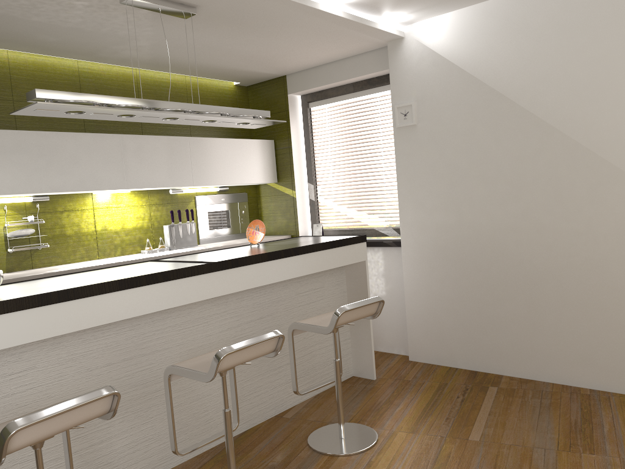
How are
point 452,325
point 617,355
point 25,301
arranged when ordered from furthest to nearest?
point 452,325 > point 617,355 > point 25,301

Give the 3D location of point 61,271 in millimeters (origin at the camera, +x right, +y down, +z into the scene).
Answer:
(-1735, 255, 3738)

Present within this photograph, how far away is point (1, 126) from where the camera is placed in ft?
12.8

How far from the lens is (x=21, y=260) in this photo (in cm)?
398

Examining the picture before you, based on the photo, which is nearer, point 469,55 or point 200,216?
point 469,55

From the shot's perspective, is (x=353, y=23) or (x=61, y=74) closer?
(x=353, y=23)

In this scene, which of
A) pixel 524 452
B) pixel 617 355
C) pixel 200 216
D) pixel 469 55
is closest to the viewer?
pixel 524 452

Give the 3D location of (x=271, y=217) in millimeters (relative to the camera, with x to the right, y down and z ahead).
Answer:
(-425, -176, 5672)

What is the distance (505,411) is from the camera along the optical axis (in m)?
3.45

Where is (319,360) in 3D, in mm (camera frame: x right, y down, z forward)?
(52, 939, 4033)

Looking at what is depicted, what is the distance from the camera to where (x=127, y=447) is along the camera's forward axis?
2.84 m

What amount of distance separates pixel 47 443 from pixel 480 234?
311 cm

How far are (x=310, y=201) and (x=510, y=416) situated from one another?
2.88 metres

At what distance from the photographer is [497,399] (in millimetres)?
3641

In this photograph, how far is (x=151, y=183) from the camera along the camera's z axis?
4429 mm

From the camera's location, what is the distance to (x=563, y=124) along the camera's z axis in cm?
364

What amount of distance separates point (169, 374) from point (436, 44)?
10.3 ft

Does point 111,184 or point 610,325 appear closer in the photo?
point 610,325

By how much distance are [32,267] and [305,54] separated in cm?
276

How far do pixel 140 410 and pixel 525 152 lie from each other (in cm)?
300

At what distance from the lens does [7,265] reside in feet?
12.8

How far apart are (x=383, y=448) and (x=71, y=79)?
3572 mm

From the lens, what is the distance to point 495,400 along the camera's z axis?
363 cm
